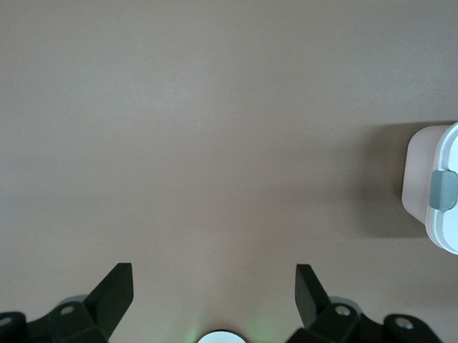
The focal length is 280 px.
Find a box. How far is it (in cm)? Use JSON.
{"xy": [433, 189], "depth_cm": 45.3}
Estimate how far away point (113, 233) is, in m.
0.660
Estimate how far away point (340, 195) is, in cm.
61.4
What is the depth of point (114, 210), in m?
0.648
